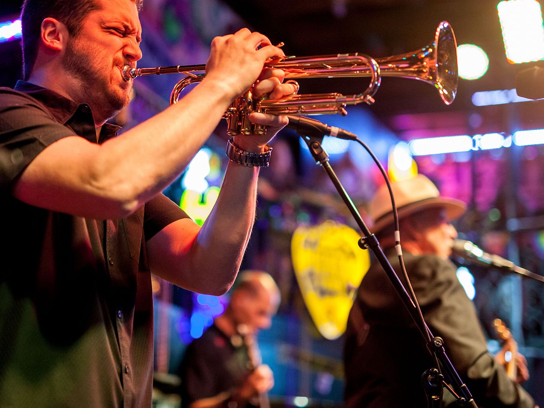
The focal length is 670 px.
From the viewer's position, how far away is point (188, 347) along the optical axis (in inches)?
214

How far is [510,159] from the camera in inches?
406

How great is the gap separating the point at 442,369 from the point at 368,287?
127cm

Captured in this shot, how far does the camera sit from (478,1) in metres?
8.79

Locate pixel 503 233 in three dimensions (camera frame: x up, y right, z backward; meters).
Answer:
(-0.41, 3.30, -9.73)

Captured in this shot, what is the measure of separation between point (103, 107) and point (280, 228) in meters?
6.79

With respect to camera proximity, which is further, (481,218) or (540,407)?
(481,218)

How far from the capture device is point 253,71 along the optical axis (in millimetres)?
2081

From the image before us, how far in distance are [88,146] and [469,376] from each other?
2.29 metres

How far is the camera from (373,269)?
12.3 feet

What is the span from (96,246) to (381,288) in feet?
6.13

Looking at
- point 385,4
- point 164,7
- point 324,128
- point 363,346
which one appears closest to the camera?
point 324,128

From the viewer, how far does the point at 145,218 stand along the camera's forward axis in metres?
2.54

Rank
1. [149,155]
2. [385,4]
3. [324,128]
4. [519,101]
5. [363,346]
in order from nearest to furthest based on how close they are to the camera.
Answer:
[149,155] → [324,128] → [363,346] → [385,4] → [519,101]

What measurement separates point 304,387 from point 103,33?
25.0 feet

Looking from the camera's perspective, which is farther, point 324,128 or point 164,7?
point 164,7

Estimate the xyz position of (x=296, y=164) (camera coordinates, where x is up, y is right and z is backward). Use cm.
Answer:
(67, 42, -1141)

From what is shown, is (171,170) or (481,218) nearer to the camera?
(171,170)

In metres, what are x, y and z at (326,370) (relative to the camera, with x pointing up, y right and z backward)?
(-1.81, 0.59, -7.44)

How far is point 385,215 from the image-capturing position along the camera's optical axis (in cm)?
413

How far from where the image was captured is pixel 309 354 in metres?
8.37

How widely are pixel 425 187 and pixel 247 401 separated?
222cm

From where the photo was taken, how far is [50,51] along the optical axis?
235cm
